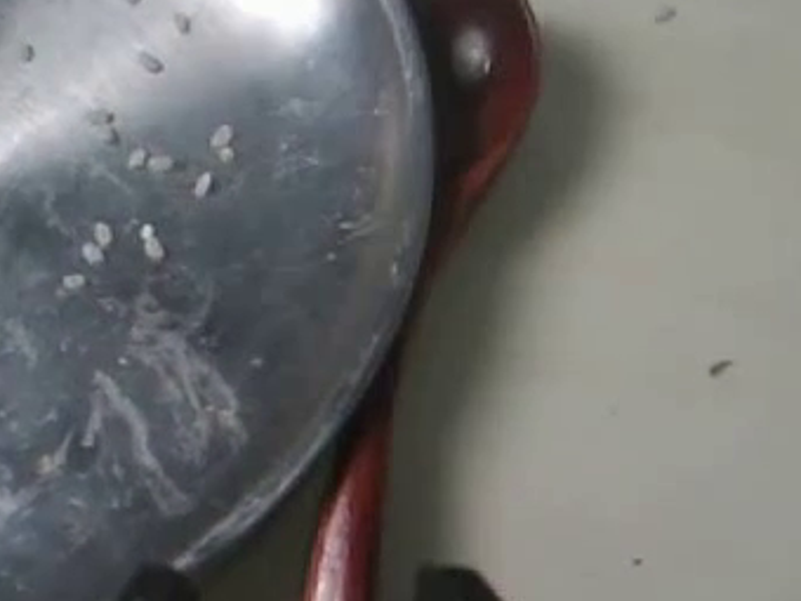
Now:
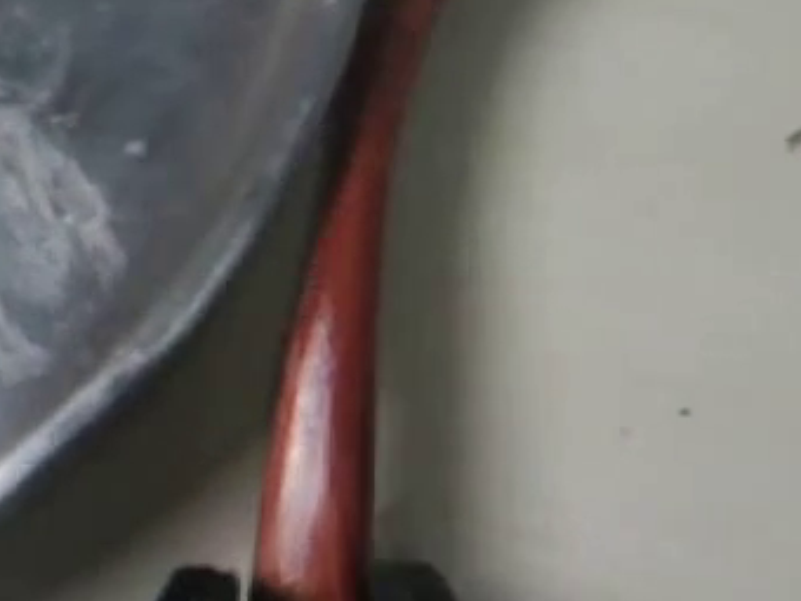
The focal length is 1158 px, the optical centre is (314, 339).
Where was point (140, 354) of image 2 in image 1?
[260, 500]
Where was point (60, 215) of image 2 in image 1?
[204, 405]
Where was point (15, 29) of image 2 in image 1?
[179, 279]
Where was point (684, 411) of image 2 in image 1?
[640, 559]
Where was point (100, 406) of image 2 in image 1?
[231, 535]
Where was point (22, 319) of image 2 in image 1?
[175, 475]
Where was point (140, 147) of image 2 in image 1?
[260, 362]
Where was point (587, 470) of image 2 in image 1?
[571, 599]
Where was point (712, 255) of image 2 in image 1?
[661, 450]
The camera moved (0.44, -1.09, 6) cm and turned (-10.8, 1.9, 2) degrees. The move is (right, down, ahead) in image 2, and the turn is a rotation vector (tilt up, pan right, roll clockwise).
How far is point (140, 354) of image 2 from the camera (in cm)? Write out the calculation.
Match in image 1: (260, 500)
Lens distortion: small
Corrected for the turn = (260, 500) rotated by (10.8, -1.9, -2) degrees = (224, 283)
Disparity in x = 224 - 140 = 84 px
Pixels from centre = 224 - 314 = -90 px
Depth = (focal length × move right - pixels from centre × move ahead) / disparity = (1158 × 0.44 - (-90) × 6) / 84 = (509.52 - (-540)) / 84 = 1049.52 / 84 = 12.5 cm
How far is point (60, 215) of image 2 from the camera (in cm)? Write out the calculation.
Match in image 1: (204, 405)
Lens distortion: small
Corrected for the turn = (204, 405) rotated by (10.8, -1.9, -2) degrees = (163, 190)
Disparity in x = 163 - 60 = 103 px
Pixels from centre = 163 - 314 = -151 px
Depth = (focal length × move right - pixels from centre × move ahead) / disparity = (1158 × 0.44 - (-151) × 6) / 103 = (509.52 - (-906)) / 103 = 1415.52 / 103 = 13.7 cm
